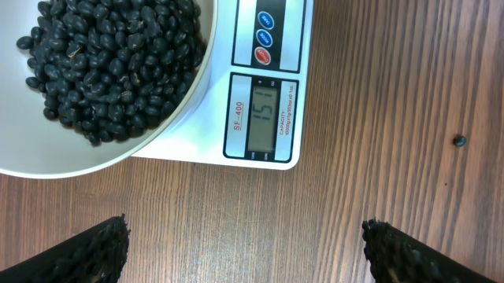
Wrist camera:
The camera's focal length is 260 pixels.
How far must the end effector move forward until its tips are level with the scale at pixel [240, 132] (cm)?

About 11.5 cm.

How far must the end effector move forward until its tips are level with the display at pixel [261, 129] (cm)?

About 11.7 cm.

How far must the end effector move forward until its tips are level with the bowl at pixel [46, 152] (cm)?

About 6.0 cm.

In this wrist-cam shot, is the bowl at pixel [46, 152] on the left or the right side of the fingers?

Left.

